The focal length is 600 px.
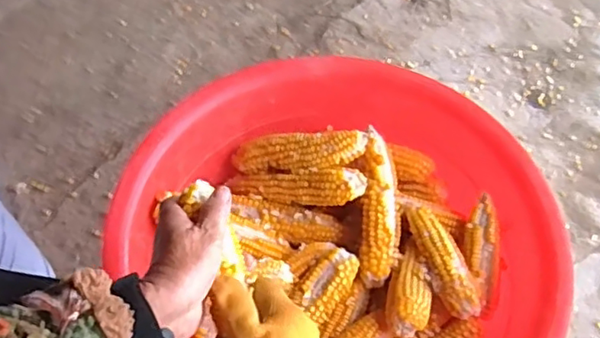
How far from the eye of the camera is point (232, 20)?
1.35 metres

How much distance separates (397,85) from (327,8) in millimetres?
706

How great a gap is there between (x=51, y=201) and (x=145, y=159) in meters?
0.52

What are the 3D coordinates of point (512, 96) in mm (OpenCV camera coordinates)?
(446, -152, 1241)

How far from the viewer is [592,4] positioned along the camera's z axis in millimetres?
1412

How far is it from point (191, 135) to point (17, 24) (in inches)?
34.89

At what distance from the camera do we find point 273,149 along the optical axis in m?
0.69

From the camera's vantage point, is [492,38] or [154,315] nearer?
[154,315]

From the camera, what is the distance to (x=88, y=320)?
355 mm

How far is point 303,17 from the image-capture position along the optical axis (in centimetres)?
135.0

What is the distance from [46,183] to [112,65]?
31.6cm

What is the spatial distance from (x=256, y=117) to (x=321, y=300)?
0.23 meters

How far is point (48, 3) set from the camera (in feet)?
4.50

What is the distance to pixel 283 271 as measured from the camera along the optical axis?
625mm

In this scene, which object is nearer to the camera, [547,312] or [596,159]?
[547,312]

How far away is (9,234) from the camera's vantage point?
0.79 m

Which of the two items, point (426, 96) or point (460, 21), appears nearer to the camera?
point (426, 96)

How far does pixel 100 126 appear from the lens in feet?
3.80

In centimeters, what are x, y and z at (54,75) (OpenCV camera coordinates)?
(-50.6, -19.2, 124.7)

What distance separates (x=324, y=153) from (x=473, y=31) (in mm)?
809

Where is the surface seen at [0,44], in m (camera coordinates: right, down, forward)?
(-0.650, -0.270, 1.317)

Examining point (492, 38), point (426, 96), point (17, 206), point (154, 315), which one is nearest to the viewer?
point (154, 315)

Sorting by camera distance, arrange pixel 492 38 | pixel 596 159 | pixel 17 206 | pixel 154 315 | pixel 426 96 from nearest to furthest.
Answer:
pixel 154 315, pixel 426 96, pixel 17 206, pixel 596 159, pixel 492 38
